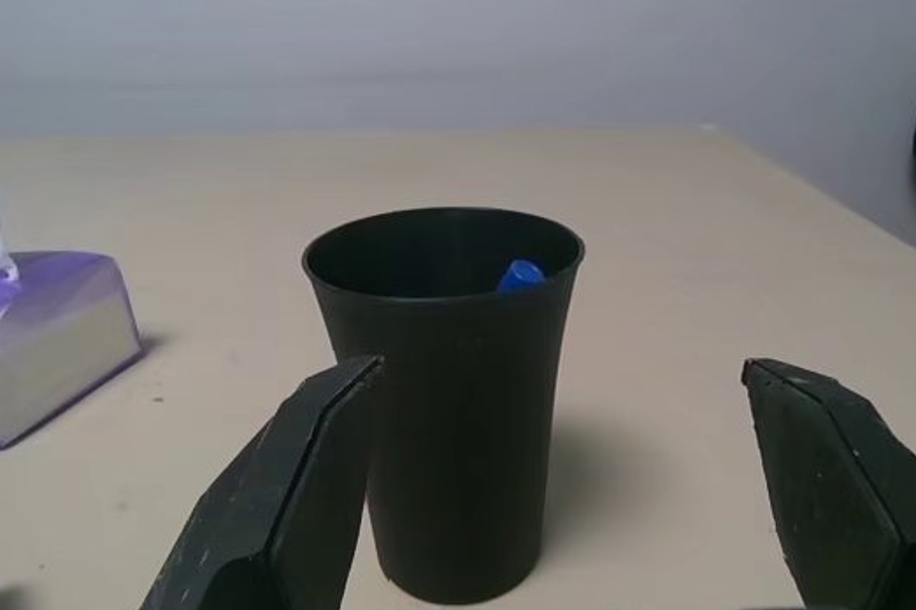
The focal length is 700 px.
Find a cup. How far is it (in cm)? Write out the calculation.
Location: (406, 279)
Opposite edges: (395, 582), (450, 209)
Span in the image = sqrt((450 - 395)**2 + (582 - 209)**2) = 377 px
True span ~ 12.9 cm
Distance from the camera = focal length * true span / span in the image = 700 * 12.9 / 377 = 24.0 cm
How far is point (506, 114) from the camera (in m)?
1.44
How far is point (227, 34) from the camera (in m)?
1.36
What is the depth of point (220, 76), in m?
1.39
